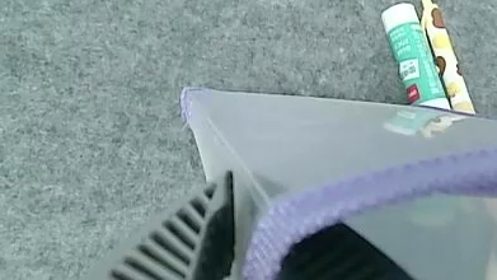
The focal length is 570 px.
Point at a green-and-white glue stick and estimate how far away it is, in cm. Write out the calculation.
Location: (401, 19)
Edges: (398, 65), (431, 53)
Size in pixels = √((431 - 398)² + (65 - 53)²) = 35 px
Physical size ≈ 2.0 cm
Distance = focal length × physical size / size in pixels = 570 × 2.0 / 35 = 32.6 cm
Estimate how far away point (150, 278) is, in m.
0.09
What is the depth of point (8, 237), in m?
0.27
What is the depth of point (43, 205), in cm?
27.9
